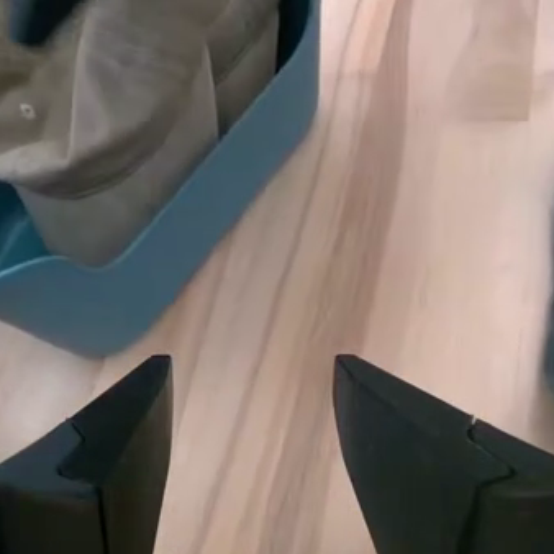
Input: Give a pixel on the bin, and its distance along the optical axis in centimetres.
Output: 87,286, 24 centimetres
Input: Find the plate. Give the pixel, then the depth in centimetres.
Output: not in frame
